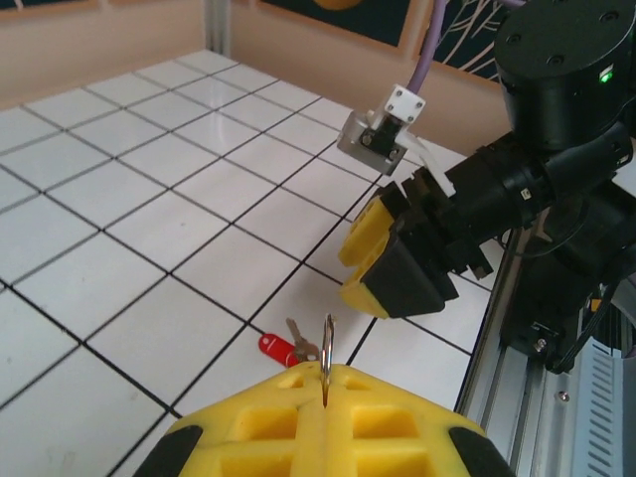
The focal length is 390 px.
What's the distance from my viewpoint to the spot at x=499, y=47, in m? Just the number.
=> 0.201
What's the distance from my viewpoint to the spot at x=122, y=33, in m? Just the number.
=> 0.698
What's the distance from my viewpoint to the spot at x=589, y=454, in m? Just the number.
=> 0.332
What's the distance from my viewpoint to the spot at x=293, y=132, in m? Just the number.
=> 0.644
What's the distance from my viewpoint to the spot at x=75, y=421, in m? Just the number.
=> 0.290
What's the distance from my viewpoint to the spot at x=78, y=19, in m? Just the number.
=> 0.625
